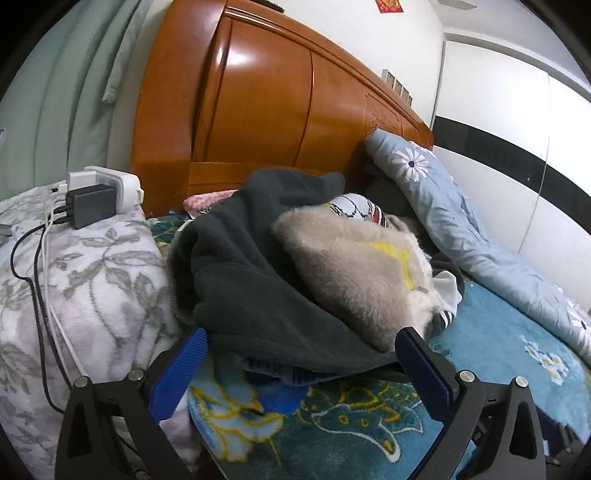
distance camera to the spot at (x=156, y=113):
306 mm
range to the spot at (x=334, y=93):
545 mm
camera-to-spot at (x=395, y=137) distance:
639 mm
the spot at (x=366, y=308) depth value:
166 mm
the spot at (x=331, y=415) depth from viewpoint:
154 mm
